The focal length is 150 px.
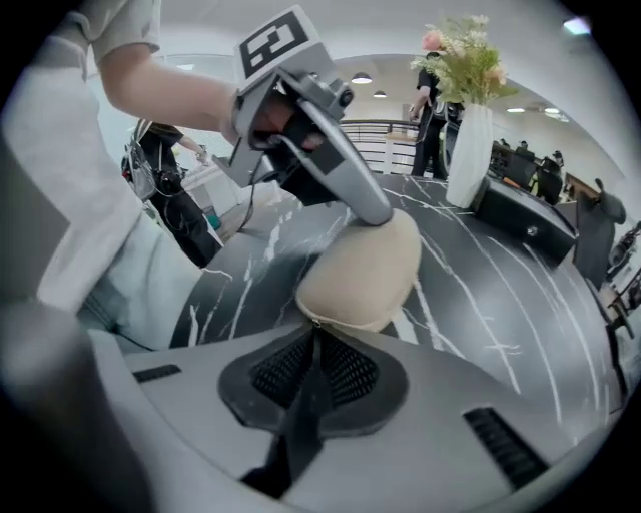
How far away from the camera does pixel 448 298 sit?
0.129 m

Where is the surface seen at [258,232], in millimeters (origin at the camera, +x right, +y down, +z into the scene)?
(-107, -33, 251)

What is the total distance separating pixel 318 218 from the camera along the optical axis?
261 millimetres

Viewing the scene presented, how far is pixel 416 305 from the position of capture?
0.131 metres

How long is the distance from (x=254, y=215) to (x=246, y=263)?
0.145 m

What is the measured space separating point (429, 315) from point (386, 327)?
0.046 metres

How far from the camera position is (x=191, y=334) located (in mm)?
125

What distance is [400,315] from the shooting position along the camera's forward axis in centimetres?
12.7

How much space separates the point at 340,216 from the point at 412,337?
20.7 cm

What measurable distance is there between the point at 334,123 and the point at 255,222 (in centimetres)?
24.4

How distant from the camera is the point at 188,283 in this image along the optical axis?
178mm

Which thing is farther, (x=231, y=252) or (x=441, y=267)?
(x=231, y=252)

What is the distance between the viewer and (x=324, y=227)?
239 mm

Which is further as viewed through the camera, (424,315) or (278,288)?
(278,288)

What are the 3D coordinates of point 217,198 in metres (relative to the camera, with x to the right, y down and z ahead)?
(-1.394, -0.719, 1.762)

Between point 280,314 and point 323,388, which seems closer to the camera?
point 323,388

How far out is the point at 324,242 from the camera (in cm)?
21.2

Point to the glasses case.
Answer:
[362, 265]
